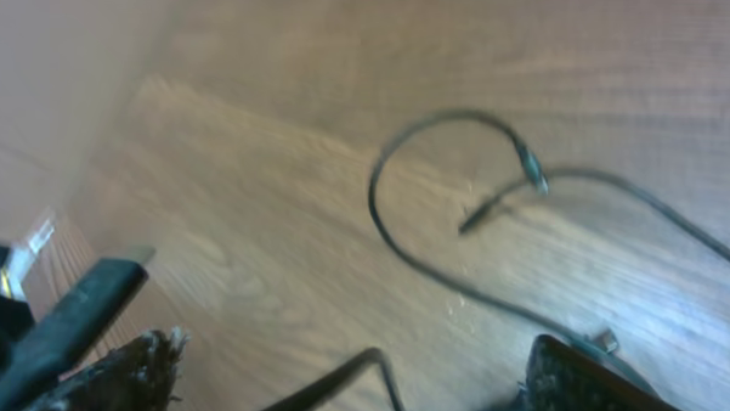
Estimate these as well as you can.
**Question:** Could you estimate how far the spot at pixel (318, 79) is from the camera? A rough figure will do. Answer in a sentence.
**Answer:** The spot at pixel (318, 79) has a depth from the camera of 0.46 m.

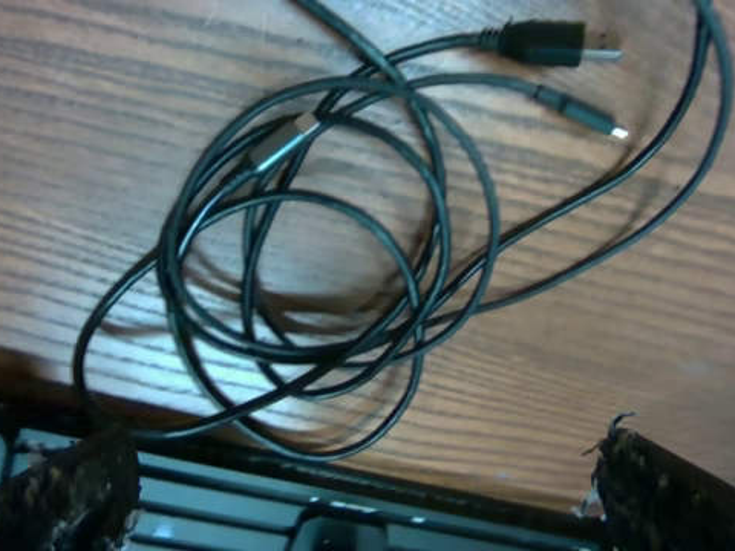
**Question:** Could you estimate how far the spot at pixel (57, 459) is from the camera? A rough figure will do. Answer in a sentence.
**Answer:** The spot at pixel (57, 459) has a depth from the camera of 0.07 m.

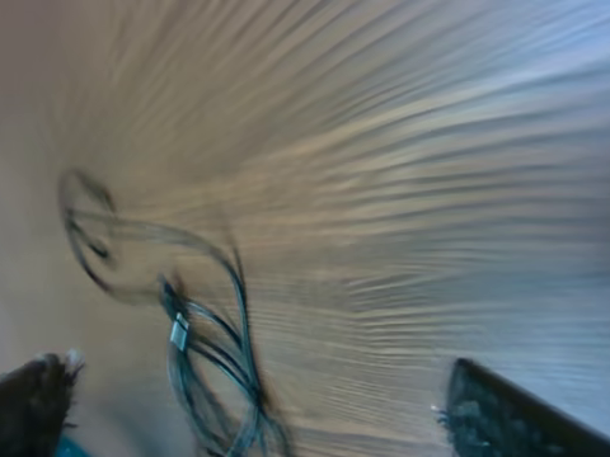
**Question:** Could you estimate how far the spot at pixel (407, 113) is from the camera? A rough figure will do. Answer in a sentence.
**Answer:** The spot at pixel (407, 113) has a depth from the camera of 0.17 m.

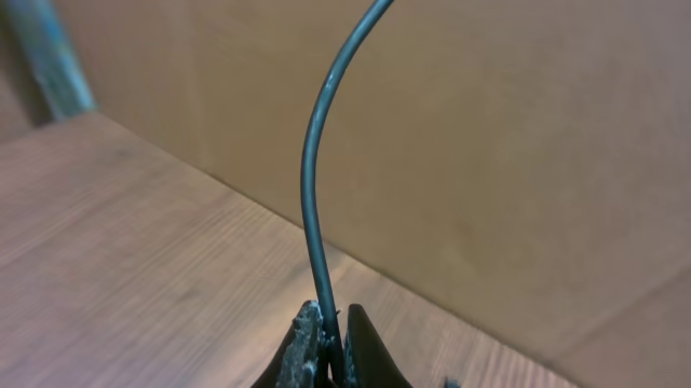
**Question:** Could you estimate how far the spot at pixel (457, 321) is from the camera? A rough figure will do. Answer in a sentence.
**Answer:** The spot at pixel (457, 321) has a depth from the camera of 0.31 m.

